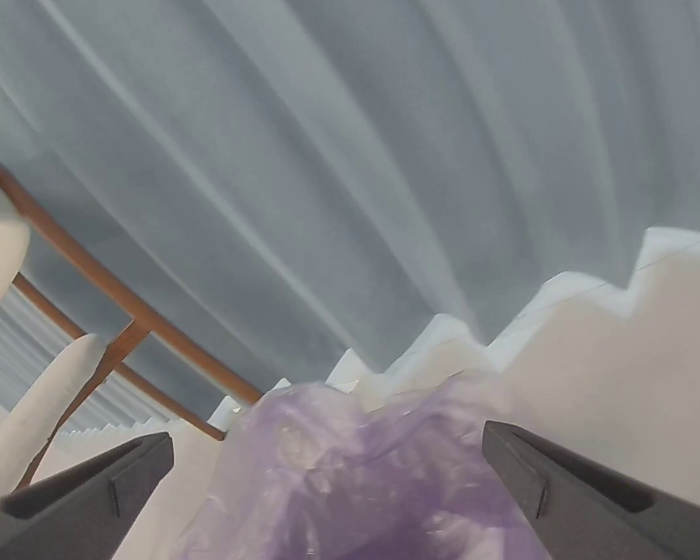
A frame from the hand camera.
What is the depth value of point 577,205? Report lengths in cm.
37.7cm.

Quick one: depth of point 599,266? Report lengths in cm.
42.7cm.

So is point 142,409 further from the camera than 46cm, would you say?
Yes.

